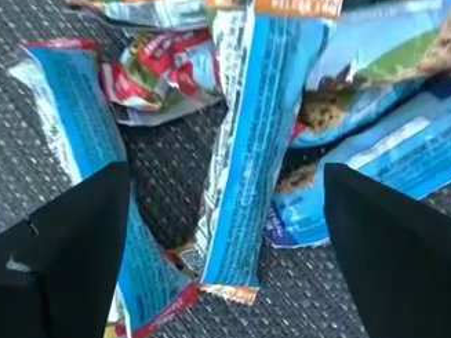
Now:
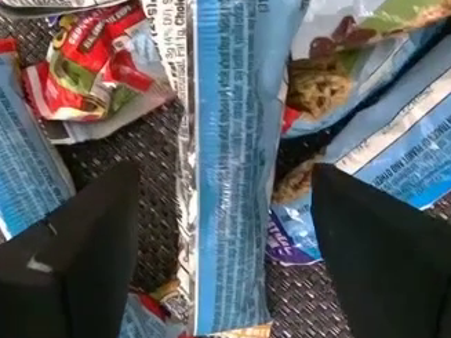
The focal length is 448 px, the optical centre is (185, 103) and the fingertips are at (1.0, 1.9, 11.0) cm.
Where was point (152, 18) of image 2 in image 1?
[218, 44]
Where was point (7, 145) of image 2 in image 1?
[87, 117]
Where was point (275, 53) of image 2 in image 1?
[295, 82]
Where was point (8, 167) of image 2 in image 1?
[87, 133]
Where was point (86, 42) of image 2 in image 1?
[157, 52]
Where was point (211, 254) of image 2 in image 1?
[227, 215]
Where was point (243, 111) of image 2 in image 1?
[269, 114]
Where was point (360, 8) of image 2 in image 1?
[359, 61]
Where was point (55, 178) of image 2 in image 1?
[118, 148]
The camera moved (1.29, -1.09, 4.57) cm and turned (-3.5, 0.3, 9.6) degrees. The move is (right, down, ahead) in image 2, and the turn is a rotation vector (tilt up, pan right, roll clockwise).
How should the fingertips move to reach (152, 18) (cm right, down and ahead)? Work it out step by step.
In image 1: (218, 44)
Lens distortion: small
With the camera's turn undone = (218, 44) rotated by (3.5, -0.3, -9.6) degrees = (203, 11)
Shift in x = 203 - 152 = 51 px
Pixels from centre = 203 - 185 = 18 px
Depth = (focal length * move right - pixels from centre * move ahead) / shift = (448 * 1.29 - 18 * 4.57) / 51 = (577.92 - 82.26) / 51 = 495.66 / 51 = 9.7 cm
Right of the camera = (x - centre x) * depth / focal length = (152 - 185) * 9.7 / 448 = -0.7 cm
Down from the camera = (y - centre y) * depth / focal length = (18 - 103) * 9.7 / 448 = -1.8 cm
Offset = (right, down, depth) - fingertips = (-0.7, -1.8, 9.7) - (1.0, 1.9, 11.0) = (-1.7, -3.7, -1.3) cm
Between the fingers? no
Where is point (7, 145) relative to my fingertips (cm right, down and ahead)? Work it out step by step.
In image 1: (87, 117)
Lens distortion: small
With the camera's turn undone = (87, 117) rotated by (3.5, -0.3, -9.6) degrees = (86, 106)
Shift in x = 86 - 7 = 79 px
Pixels from centre = 86 - 185 = -99 px
Depth = (focal length * move right - pixels from centre * move ahead) / shift = (448 * 1.29 - (-99) * 4.57) / 79 = (577.92 - (-452.43)) / 79 = 1030.35 / 79 = 13.0 cm
Right of the camera = (x - centre x) * depth / focal length = (7 - 185) * 13.0 / 448 = -5.2 cm
Down from the camera = (y - centre y) * depth / focal length = (145 - 103) * 13.0 / 448 = 1.2 cm
Offset = (right, down, depth) - fingertips = (-5.2, 1.2, 13.0) - (1.0, 1.9, 11.0) = (-6.2, -0.7, 2.0) cm
Between the fingers? no
